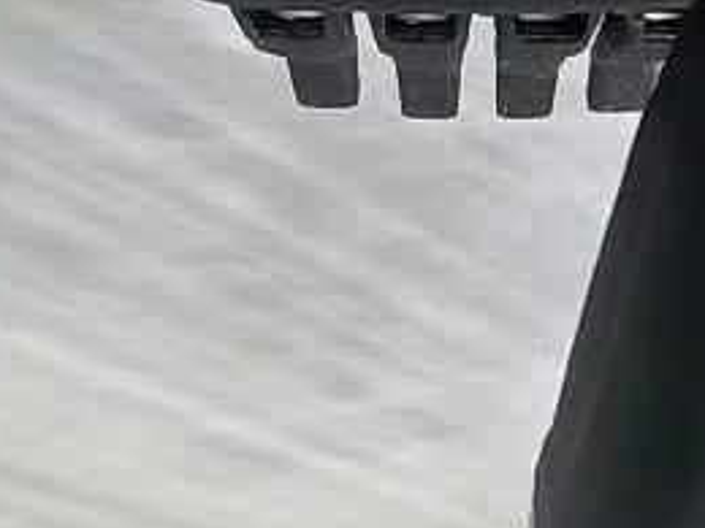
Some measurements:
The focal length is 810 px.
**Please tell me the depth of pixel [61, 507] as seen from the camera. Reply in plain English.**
In this image, the depth of pixel [61, 507] is roughly 66.7 centimeters.

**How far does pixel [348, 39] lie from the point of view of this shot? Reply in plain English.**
Pixel [348, 39] appears at a camera distance of 12.9 centimeters.

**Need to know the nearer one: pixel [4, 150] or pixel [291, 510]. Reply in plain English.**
When pixel [4, 150] and pixel [291, 510] are compared by distance to the camera, the closer is pixel [4, 150].

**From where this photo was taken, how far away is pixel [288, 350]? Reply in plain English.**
The camera sees pixel [288, 350] at a depth of 70.0 centimeters.

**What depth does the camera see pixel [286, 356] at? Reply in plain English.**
The camera sees pixel [286, 356] at a depth of 70.1 centimeters.

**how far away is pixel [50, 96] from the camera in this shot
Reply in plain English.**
Pixel [50, 96] sits 58.5 centimeters from the camera.

